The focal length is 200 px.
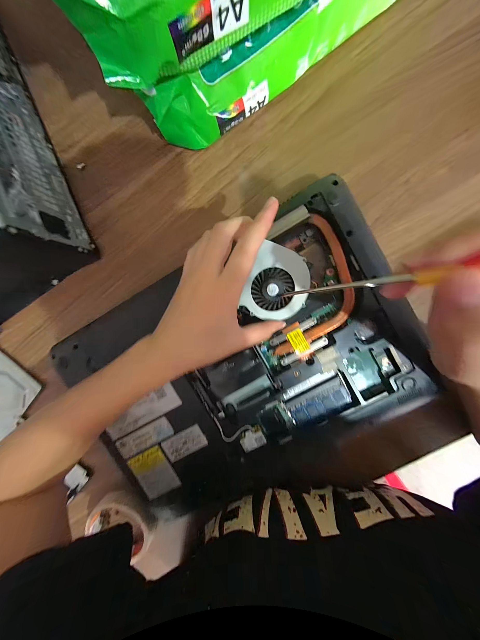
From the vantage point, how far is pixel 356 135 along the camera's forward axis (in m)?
0.231

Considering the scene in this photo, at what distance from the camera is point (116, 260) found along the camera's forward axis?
0.845 ft

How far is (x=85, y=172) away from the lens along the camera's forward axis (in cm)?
24.4

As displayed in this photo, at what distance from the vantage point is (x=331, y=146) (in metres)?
0.236

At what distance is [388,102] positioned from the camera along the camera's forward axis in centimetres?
22.2

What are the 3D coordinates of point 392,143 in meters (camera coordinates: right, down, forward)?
(0.168, -0.195, 0.226)

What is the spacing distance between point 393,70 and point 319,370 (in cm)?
33.2

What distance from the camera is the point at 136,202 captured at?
0.810 feet

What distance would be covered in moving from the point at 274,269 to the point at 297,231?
59 mm

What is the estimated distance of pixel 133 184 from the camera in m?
0.247

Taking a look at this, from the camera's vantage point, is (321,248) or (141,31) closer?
(141,31)

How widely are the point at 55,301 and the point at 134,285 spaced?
0.105m

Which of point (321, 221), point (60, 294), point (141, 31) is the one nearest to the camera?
point (141, 31)

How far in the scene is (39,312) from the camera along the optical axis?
0.263 m

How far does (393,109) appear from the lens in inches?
8.74

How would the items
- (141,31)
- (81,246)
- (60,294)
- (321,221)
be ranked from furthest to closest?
1. (60,294)
2. (81,246)
3. (321,221)
4. (141,31)

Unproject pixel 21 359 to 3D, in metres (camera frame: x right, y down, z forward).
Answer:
(-0.297, 0.054, 0.277)

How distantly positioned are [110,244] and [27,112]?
150 millimetres

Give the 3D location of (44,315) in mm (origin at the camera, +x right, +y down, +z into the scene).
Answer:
(-253, -5, 264)

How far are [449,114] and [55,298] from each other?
0.501 m

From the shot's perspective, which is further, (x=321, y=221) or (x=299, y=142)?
(x=299, y=142)

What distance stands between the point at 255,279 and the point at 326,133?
0.197m

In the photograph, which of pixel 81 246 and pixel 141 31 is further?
pixel 81 246
